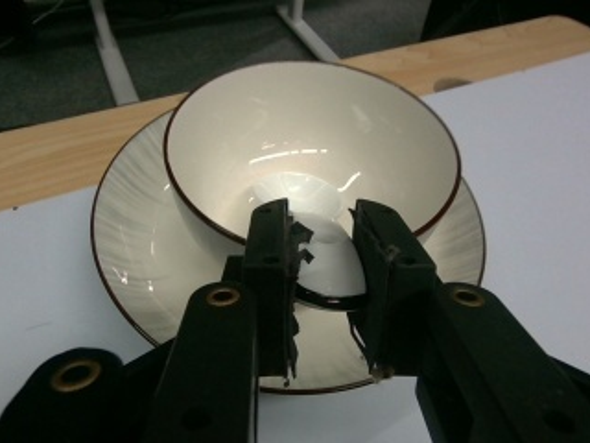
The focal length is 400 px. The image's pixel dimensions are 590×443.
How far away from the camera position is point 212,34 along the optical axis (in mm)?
1646

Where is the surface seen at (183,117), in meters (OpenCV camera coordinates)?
(-0.045, -0.042, 0.161)

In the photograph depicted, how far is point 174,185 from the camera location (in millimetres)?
133

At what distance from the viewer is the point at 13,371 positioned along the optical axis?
161 millimetres

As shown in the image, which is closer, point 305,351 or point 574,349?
point 305,351

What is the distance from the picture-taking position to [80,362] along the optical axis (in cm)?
6.0

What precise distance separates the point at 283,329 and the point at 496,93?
318 millimetres

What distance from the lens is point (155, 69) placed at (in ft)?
4.782

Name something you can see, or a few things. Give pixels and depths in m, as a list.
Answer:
- saucer (133,250): 0.180 m
- bowl (312,139): 0.203 m

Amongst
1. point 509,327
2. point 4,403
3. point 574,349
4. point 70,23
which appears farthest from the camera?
point 70,23

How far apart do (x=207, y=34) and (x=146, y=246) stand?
5.511 feet

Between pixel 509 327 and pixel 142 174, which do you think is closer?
pixel 509 327

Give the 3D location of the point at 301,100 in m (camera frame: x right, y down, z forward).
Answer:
(0.003, -0.059, 0.195)

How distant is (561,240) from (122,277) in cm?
23.5

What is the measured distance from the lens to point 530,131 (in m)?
0.294

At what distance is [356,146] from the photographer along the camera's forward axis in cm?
19.9

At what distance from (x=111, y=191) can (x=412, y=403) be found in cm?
16.4

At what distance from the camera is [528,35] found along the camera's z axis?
0.434 m
